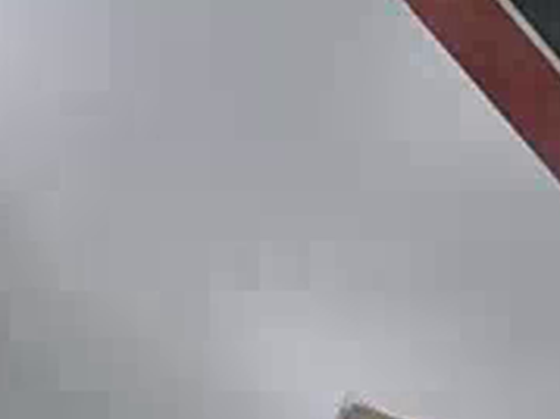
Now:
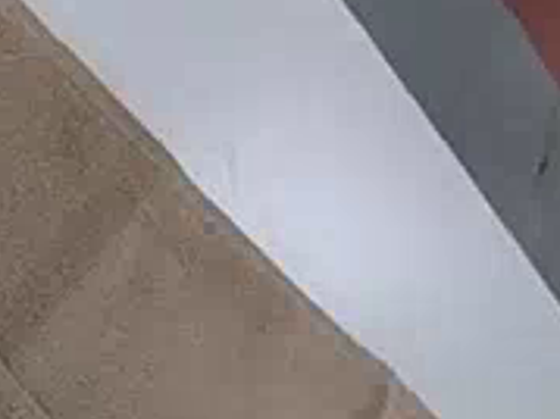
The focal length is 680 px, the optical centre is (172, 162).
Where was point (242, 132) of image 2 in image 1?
[441, 186]
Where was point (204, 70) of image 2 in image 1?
[406, 136]
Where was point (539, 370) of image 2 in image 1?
out of view
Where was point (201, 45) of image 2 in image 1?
[400, 117]
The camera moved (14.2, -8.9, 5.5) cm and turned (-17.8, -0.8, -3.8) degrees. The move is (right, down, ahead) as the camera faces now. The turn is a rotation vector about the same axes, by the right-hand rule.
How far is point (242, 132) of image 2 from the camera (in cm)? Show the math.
In image 1: (441, 186)
Lens distortion: small
Without the rotation = (441, 186) rotated by (17.8, 0.8, 3.8) degrees = (467, -11)
Shift in x = 467 - 242 = 225 px
Pixels from centre = 467 - 172 = 295 px
Depth = (focal length × move right - pixels from centre × move ahead) / shift = (680 × 14.2 - 295 × 5.5) / 225 = (9656 - 1622.5) / 225 = 8033.5 / 225 = 35.7 cm
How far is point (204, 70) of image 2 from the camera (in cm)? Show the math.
In image 1: (406, 136)
Lens distortion: small
Without the rotation = (406, 136) rotated by (17.8, 0.8, 3.8) degrees = (440, -68)
Shift in x = 440 - 204 = 236 px
Pixels from centre = 440 - 172 = 268 px
Depth = (focal length × move right - pixels from centre × move ahead) / shift = (680 × 14.2 - 268 × 5.5) / 236 = (9656 - 1474) / 236 = 8182 / 236 = 34.7 cm
